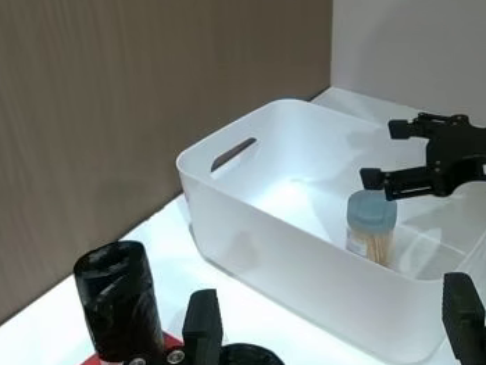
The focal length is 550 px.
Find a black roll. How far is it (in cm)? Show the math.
Location: (114, 276)
Endpoints: (95, 348), (160, 330)
Apparent size = √((160 − 95)² + (348 − 330)²) = 67 px
Actual size ≈ 4.6 cm
Depth = focal length × actual size / apparent size = 550 × 4.6 / 67 = 37.8 cm
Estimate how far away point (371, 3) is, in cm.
87.5
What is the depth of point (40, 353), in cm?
49.1
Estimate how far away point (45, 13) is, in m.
0.473
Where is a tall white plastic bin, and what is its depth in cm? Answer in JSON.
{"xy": [349, 297], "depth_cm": 45.9}
